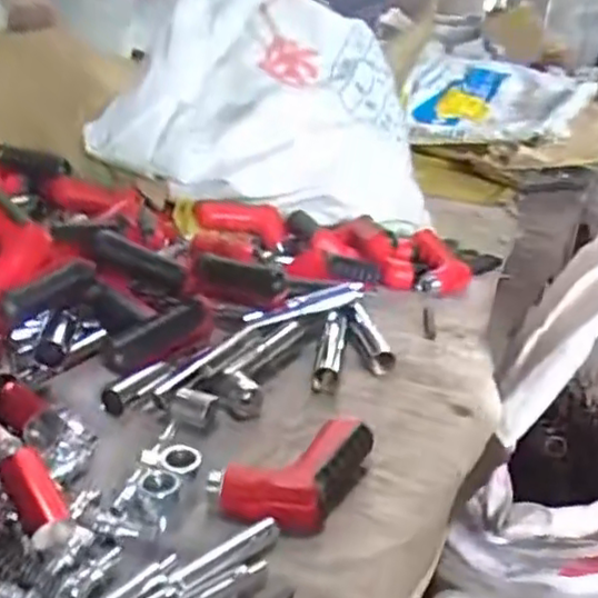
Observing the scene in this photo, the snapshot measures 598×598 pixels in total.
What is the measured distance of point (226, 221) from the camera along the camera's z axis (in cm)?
104.4

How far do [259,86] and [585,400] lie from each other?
0.732 m

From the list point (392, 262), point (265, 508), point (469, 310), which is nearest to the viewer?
point (265, 508)

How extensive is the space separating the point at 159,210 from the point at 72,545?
70.2 cm

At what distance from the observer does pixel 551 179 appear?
1.529 metres

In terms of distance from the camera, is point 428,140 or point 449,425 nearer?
point 449,425

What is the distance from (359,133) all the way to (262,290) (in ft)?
1.545

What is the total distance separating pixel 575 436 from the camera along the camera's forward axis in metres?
1.016

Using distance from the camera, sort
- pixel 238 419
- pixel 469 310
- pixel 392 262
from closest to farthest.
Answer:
pixel 238 419 < pixel 469 310 < pixel 392 262

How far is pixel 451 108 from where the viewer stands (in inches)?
74.04

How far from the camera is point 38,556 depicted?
44.1cm

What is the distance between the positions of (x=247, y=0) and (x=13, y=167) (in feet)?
1.588

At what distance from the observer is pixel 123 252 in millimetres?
766

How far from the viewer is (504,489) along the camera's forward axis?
0.737m

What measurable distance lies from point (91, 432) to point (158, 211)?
0.575 metres

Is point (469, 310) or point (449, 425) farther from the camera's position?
point (469, 310)

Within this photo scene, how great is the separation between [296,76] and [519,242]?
1.523 ft

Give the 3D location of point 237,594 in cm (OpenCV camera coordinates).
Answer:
(-3.8, 18.0, 43.0)

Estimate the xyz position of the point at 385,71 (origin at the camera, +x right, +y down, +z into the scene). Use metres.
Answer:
(0.147, -0.387, 1.270)

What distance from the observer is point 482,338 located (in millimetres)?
816

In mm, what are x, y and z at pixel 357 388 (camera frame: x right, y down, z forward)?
(56, 86, 689)

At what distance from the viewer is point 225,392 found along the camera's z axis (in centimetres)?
68.4
